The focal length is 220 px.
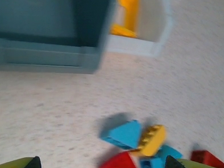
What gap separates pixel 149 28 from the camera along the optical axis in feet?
1.324

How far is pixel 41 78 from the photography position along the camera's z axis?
0.312 meters

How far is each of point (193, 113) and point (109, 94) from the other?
0.190m

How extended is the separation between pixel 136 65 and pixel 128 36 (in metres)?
0.059

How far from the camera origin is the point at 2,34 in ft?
0.977

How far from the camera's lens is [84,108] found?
1.087ft

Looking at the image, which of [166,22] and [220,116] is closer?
[166,22]

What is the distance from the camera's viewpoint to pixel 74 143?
12.09 inches

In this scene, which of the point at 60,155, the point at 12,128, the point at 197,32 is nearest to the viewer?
the point at 12,128

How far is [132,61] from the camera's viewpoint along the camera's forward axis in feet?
1.340

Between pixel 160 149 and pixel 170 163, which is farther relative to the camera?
pixel 160 149

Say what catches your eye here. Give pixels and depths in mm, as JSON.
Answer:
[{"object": "grey bin", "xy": [37, 59], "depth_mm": 266}]

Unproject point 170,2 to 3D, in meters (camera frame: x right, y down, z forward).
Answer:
(0.135, -0.188, 0.522)

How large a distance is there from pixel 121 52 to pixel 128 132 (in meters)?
0.128

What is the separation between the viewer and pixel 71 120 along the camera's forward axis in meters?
0.315

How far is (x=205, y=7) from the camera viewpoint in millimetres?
597

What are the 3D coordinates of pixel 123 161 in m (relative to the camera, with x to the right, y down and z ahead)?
(0.016, 0.111, 0.313)

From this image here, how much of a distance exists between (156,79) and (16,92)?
0.830ft
